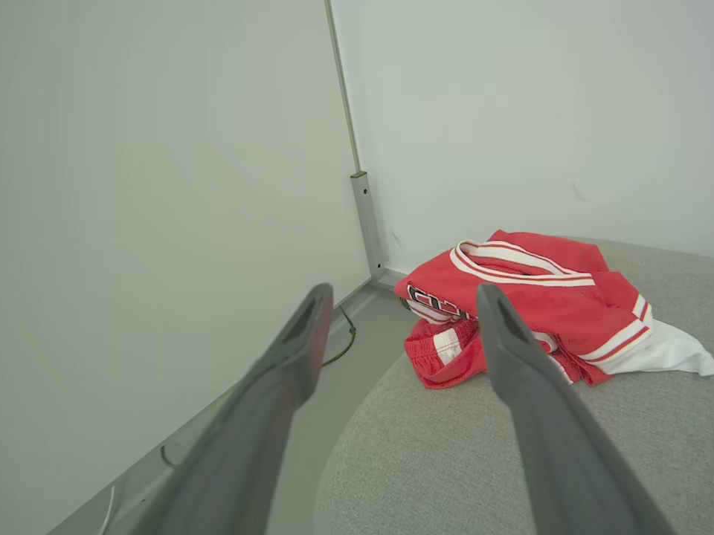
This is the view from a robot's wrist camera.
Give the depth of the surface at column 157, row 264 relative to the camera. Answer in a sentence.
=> I'd say 61.5cm.
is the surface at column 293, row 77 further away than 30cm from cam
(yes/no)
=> yes
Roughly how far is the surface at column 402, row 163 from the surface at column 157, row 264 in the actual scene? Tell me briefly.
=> Close to 53.9cm.
